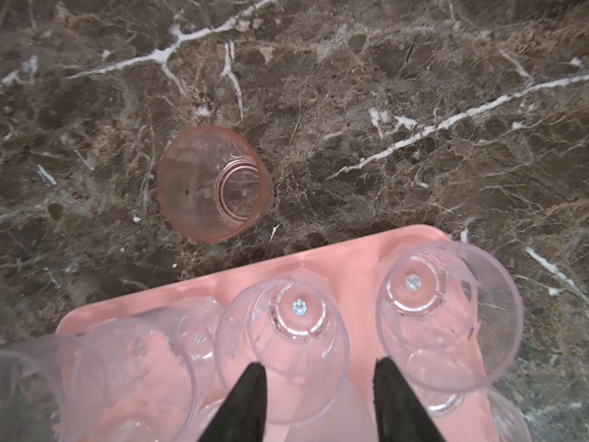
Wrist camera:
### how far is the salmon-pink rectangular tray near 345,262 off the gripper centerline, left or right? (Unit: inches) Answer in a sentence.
In the left-right direction, the salmon-pink rectangular tray near 345,262 is displaced from the claw by 1.0 inches to the right.

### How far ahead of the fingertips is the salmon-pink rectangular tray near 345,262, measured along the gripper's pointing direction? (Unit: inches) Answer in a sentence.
The approach depth from the fingertips to the salmon-pink rectangular tray near 345,262 is about 5.9 inches.

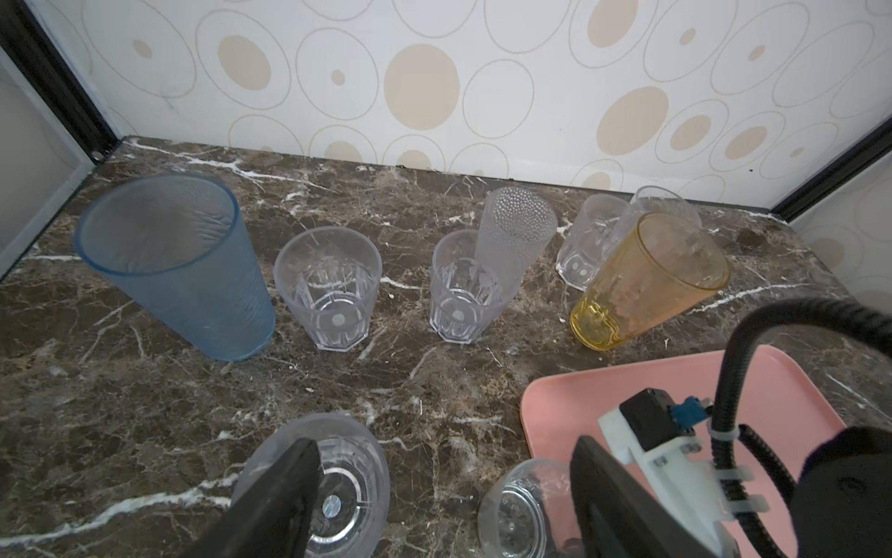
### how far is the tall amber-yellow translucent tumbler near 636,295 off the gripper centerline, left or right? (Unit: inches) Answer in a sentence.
In the left-right direction, the tall amber-yellow translucent tumbler near 636,295 is displaced from the claw by 7.0 inches to the right.

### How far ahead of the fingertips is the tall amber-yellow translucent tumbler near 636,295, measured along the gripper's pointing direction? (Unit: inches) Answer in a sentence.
The approach depth from the fingertips to the tall amber-yellow translucent tumbler near 636,295 is about 7.2 inches.

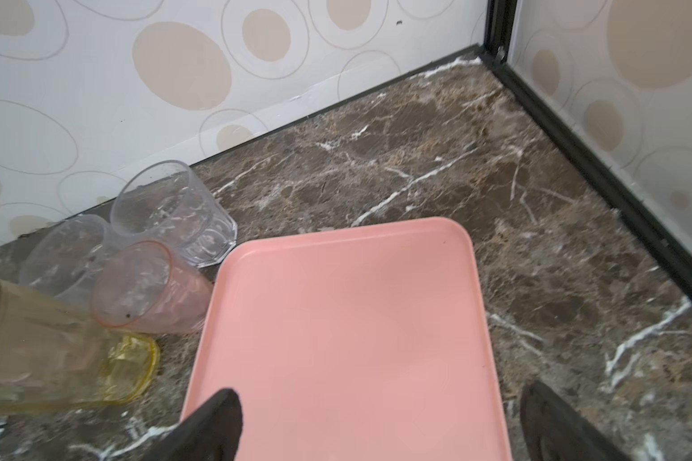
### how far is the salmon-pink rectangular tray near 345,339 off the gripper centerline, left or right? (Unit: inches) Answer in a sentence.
In the left-right direction, the salmon-pink rectangular tray near 345,339 is displaced from the claw by 1.2 inches to the left.

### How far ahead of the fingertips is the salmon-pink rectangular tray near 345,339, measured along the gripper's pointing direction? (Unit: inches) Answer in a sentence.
The approach depth from the fingertips to the salmon-pink rectangular tray near 345,339 is about 5.7 inches.

